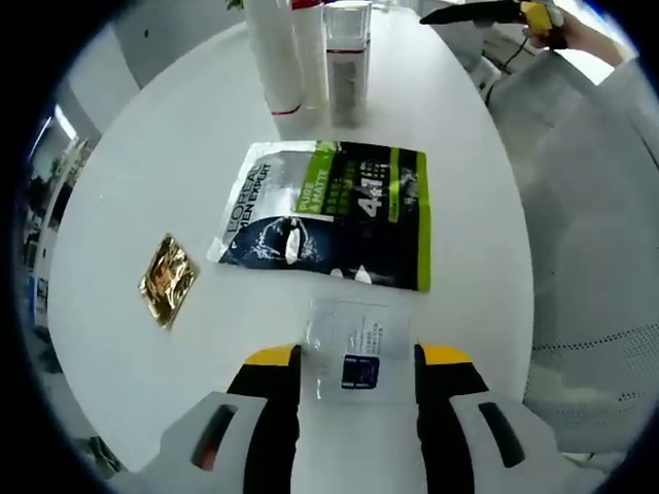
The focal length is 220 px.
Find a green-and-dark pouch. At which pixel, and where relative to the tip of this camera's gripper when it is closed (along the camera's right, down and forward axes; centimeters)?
(330, 214), offset (-1.1, -7.7, 2.3)

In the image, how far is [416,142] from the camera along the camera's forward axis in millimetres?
178

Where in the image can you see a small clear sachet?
(357, 346)

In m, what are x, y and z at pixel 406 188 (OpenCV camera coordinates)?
(0.042, -0.049, 0.157)

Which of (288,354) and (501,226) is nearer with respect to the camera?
(288,354)

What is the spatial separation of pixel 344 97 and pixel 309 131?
0.05 metres

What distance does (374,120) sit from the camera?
7.34 inches

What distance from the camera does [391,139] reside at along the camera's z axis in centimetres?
17.8

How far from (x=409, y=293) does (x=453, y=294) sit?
3.2cm

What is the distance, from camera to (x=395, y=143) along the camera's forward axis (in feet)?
0.58

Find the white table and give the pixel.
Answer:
(153, 153)

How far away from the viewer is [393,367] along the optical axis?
0.12 meters

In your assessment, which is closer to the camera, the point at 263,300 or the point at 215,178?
the point at 263,300

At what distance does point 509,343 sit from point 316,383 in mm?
142

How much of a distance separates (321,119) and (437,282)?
0.18m

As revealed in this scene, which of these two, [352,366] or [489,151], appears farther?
[489,151]

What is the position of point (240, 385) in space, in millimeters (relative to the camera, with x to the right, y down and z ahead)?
(-45, 54, 69)

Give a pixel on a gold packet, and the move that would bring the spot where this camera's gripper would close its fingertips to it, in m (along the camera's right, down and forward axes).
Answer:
[167, 278], offset (-0.152, -0.030, 0.011)

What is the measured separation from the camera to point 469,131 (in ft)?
0.62

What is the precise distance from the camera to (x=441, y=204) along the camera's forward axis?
15.7 centimetres

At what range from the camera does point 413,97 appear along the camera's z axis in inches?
8.09
